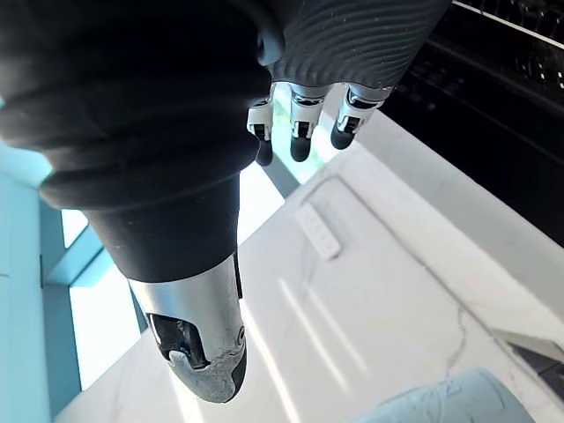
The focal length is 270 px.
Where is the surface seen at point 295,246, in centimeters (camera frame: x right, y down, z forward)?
(7.0, 8.0, 89.3)

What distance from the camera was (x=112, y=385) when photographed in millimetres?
989

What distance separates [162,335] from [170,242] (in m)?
0.032

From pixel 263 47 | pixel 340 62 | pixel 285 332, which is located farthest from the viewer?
pixel 285 332

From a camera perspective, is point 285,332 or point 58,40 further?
point 285,332

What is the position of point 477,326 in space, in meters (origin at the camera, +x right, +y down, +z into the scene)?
(0.451, 0.231, 0.594)

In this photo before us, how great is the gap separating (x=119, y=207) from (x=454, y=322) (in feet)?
2.487

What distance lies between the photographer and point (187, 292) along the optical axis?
72 millimetres

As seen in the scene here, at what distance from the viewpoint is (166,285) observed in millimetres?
70

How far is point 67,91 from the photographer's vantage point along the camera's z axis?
0.046 meters

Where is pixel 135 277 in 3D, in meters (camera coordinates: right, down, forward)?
(-0.036, 0.014, 0.069)

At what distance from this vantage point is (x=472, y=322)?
23.64 inches

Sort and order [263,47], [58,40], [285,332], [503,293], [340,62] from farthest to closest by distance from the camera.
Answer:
[285,332]
[503,293]
[340,62]
[263,47]
[58,40]

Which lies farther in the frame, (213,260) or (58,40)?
(213,260)

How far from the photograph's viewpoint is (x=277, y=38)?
2.49 inches

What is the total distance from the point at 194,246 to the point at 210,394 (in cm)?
5.5

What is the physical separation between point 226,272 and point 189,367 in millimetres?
31

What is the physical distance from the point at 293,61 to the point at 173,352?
103mm

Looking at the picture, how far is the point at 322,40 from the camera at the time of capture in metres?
0.086

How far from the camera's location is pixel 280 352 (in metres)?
0.805

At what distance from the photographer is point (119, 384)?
0.967m

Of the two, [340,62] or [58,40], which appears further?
[340,62]

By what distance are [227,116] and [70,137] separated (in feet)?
0.101
